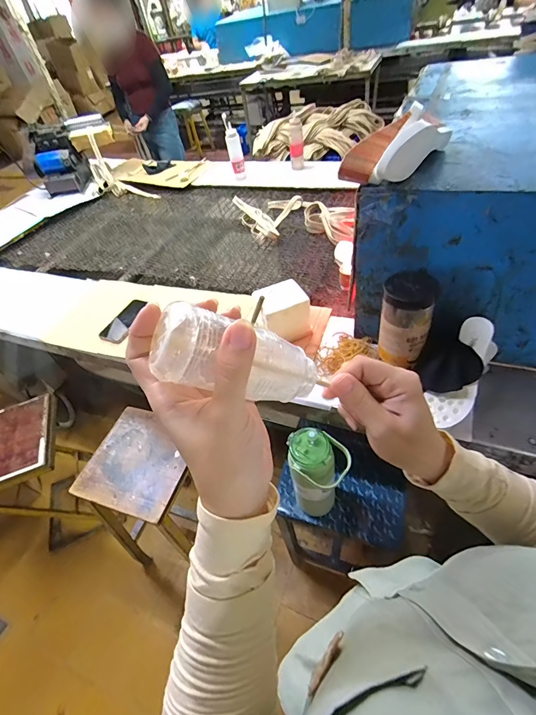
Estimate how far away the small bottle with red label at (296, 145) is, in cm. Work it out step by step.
Endpoints: (294, 115), (297, 170)
True span ≈ 23.9 cm
Span in the image = √((297 - 294)² + (170 - 115)²) = 55 px
Focal length ≈ 350 px
Distance = focal length × true span / span in the image = 350 × 23.9 / 55 = 152.1 cm
